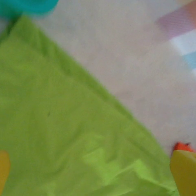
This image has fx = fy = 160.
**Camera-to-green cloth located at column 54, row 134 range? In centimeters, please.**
24.8 centimeters.

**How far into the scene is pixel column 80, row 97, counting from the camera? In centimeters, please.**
30.0 centimeters.

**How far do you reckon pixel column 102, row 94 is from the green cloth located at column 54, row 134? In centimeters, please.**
13.6 centimeters.

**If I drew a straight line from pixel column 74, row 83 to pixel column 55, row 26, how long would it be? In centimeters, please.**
11.1 centimeters.

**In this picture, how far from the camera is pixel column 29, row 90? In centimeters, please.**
23.6 centimeters.

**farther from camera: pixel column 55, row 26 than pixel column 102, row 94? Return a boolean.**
False

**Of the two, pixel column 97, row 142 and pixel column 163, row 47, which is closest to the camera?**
Pixel column 97, row 142.

